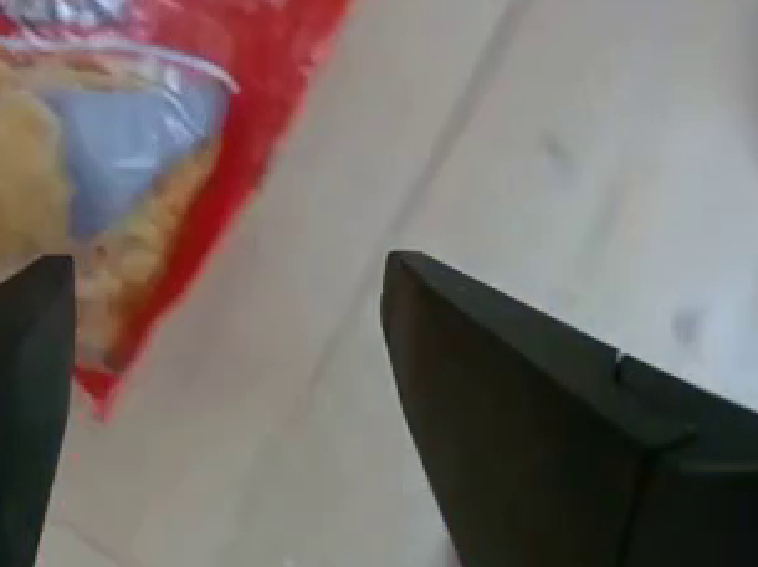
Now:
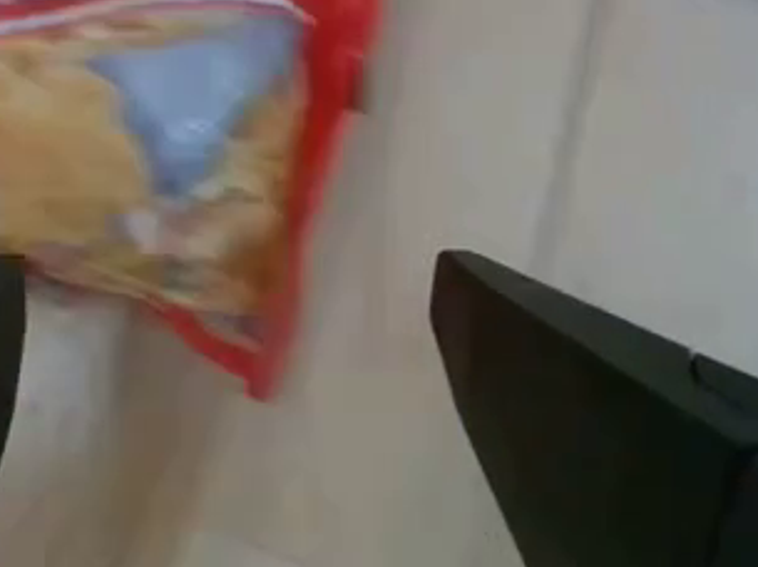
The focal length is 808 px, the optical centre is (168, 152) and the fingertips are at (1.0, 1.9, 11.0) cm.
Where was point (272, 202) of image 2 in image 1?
[162, 255]
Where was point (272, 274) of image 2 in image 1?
[141, 318]
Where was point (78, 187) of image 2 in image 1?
[5, 217]
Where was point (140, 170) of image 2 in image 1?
[63, 211]
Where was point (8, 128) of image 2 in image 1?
out of view
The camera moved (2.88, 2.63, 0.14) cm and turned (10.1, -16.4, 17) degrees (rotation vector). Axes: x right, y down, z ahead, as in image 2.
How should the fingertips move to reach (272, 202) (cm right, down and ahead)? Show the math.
In image 1: (162, 255)
Lens distortion: small
Without the rotation = (162, 255) rotated by (-10.1, 16.4, -17) degrees = (457, 373)
Shift in x = 457 - 272 = 185 px
Pixels from centre = 457 - 168 = 289 px
Depth = (focal length · move right - pixels from centre · move ahead) / shift = (808 · 2.88 - 289 · 0.14) / 185 = (2327.04 - 40.46) / 185 = 2286.58 / 185 = 12.4 cm
Right of the camera = (x - centre x) · depth / focal length = (272 - 168) · 12.4 / 808 = 1.6 cm
Down from the camera = (y - centre y) · depth / focal length = (202 - 152) · 12.4 / 808 = 0.8 cm
From the fingertips = (right, down, depth) - fingertips = (1.6, 0.8, 12.4) - (1.0, 1.9, 11.0) = (0.6, -1.1, 1.4) cm
Is that point where the fingertips would close? no
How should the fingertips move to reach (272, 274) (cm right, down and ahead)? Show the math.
In image 1: (141, 318)
Lens distortion: small
Without the rotation = (141, 318) rotated by (-10.1, 16.4, -17) degrees = (457, 447)
Shift in x = 457 - 272 = 185 px
Pixels from centre = 457 - 168 = 289 px
Depth = (focal length · move right - pixels from centre · move ahead) / shift = (808 · 2.88 - 289 · 0.14) / 185 = (2327.04 - 40.46) / 185 = 2286.58 / 185 = 12.4 cm
Right of the camera = (x - centre x) · depth / focal length = (272 - 168) · 12.4 / 808 = 1.6 cm
Down from the camera = (y - centre y) · depth / focal length = (274 - 152) · 12.4 / 808 = 1.9 cm
From the fingertips = (right, down, depth) - fingertips = (1.6, 1.9, 12.4) - (1.0, 1.9, 11.0) = (0.6, 0.0, 1.4) cm
Is that point where the fingertips would close? maybe
